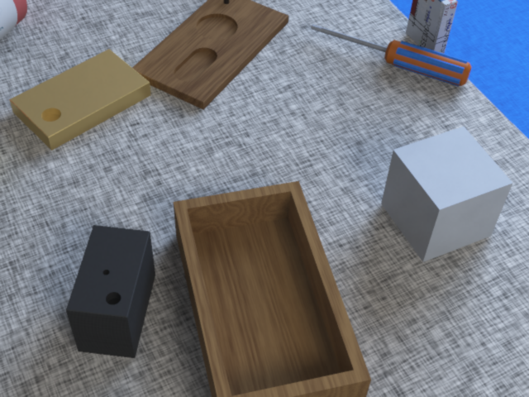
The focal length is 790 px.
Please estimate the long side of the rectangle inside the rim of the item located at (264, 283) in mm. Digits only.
148
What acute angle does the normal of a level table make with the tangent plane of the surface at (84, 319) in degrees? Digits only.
0
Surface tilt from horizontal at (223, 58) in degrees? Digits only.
0
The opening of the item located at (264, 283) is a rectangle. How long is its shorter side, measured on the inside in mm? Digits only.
77
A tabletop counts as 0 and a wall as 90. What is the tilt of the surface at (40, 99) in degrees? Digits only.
0
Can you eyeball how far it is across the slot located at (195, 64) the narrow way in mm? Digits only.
24
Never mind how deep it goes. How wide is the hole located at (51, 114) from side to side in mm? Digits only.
16
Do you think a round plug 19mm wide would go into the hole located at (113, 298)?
nope
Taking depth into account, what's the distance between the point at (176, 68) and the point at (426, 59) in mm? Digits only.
225
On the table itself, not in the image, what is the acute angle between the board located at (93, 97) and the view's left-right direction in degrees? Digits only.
43
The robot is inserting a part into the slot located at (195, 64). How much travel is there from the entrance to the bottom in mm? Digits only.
5
